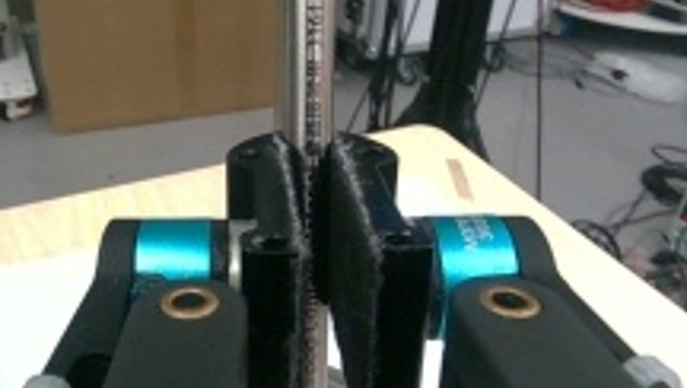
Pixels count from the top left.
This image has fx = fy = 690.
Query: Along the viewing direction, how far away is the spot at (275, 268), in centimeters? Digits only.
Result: 8
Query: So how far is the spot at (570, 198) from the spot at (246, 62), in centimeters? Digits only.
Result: 94
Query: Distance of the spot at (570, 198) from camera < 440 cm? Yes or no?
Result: Yes
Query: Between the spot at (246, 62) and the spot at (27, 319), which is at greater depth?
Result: spot at (246, 62)
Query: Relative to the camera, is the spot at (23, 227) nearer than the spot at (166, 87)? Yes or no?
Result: Yes
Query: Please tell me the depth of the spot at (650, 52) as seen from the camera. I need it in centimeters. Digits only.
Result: 265
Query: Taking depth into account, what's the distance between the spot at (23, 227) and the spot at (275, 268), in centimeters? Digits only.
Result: 49
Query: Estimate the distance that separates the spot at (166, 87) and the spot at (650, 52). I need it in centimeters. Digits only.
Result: 176
